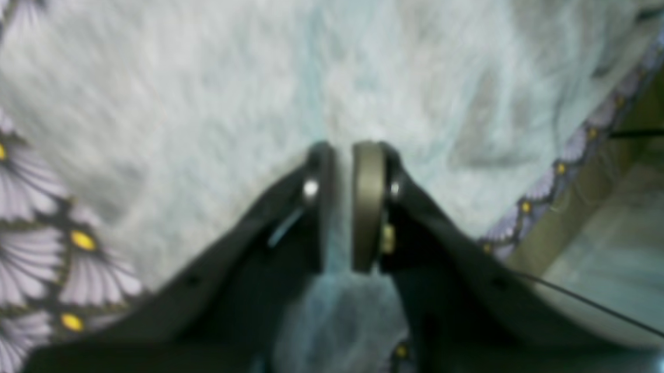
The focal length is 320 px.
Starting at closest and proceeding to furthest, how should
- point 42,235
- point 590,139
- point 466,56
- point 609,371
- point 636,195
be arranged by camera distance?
point 609,371 → point 42,235 → point 466,56 → point 590,139 → point 636,195

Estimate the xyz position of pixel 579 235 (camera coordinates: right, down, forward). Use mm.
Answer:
(1094, 219, 1349)

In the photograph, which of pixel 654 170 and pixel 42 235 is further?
pixel 654 170

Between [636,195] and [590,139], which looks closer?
[590,139]

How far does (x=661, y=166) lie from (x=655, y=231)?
43.8 cm

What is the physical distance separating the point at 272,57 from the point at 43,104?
6.7cm

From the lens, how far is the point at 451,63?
129 mm

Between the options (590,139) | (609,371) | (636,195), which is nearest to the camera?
(609,371)

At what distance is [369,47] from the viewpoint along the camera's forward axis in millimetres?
119

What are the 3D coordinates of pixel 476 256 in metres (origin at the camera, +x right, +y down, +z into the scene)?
(0.032, 0.015, 0.068)

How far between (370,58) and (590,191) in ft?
5.746

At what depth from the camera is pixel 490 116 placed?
0.145 meters

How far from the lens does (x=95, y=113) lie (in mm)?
93

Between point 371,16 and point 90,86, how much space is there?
0.095 m

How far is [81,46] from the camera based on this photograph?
0.301ft

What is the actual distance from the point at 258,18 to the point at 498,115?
4.45 inches

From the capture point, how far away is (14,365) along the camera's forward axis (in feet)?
0.352

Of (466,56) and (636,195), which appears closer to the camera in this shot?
(466,56)

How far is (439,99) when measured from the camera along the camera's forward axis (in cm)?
13.1

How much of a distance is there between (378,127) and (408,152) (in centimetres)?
1.8

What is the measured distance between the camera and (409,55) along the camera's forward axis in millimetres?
125

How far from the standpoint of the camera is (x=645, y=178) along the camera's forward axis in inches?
54.55

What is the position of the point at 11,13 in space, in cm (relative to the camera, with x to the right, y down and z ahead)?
(-10.0, -5.4, 10.0)
